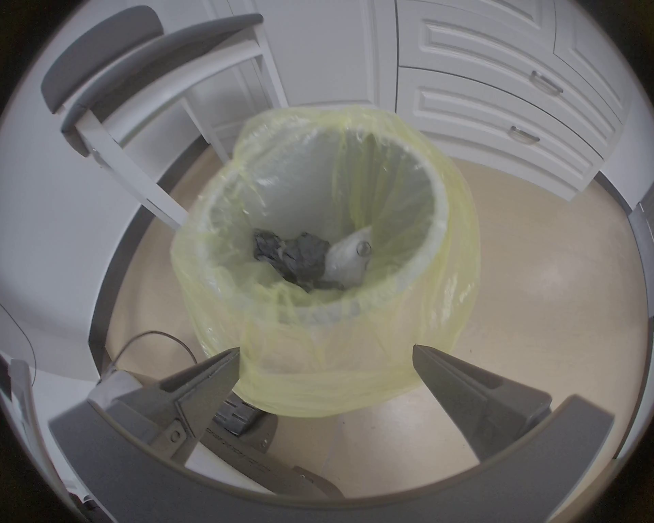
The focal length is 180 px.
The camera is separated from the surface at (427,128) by 40 cm.
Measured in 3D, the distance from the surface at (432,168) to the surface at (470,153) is 53 cm.
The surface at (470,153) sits 41 cm from the camera.
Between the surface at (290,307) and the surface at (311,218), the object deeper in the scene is the surface at (311,218).
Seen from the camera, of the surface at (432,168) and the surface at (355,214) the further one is the surface at (355,214).
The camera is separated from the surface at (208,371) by 5 cm.
